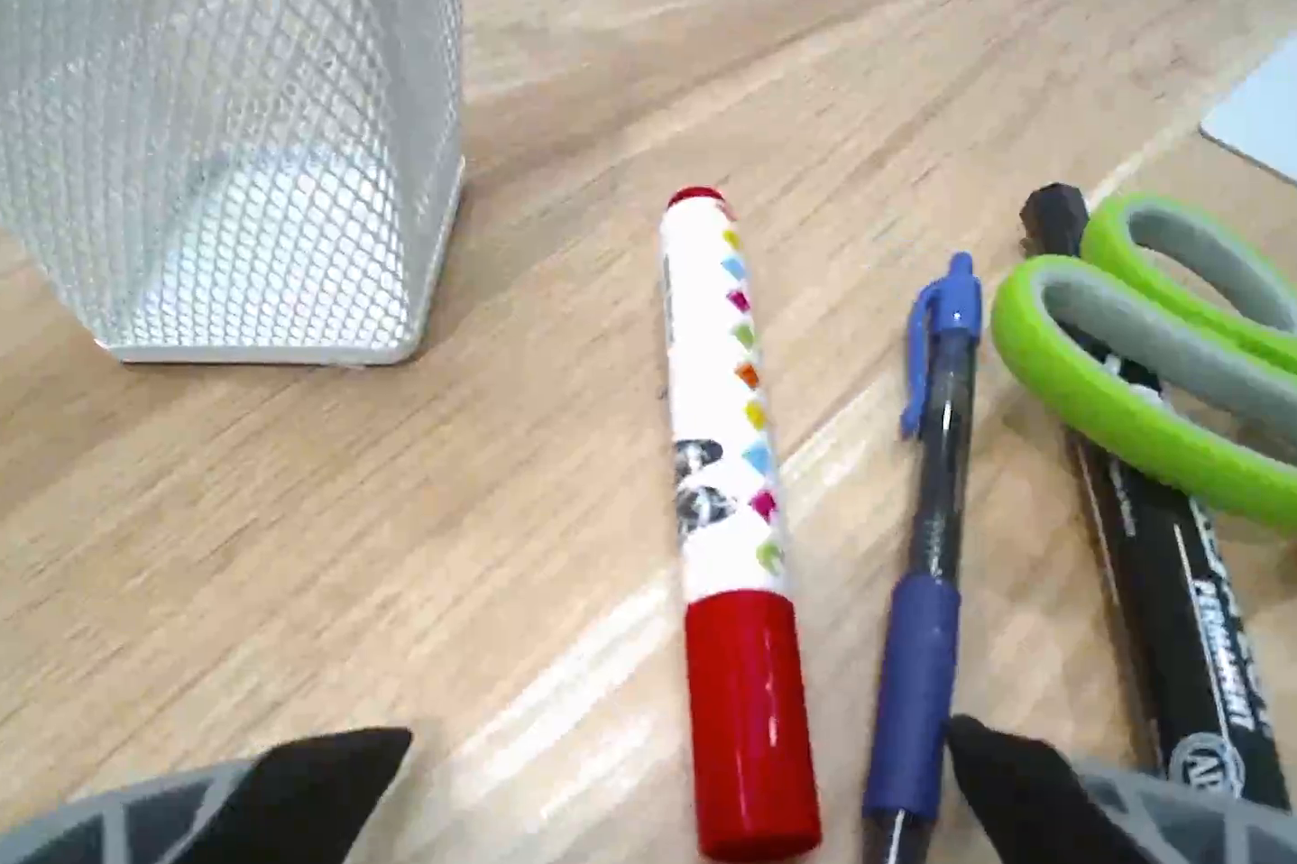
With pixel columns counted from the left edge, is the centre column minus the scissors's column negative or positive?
negative
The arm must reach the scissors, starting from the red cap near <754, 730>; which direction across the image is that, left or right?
right
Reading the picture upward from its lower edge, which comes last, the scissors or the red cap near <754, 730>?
the scissors
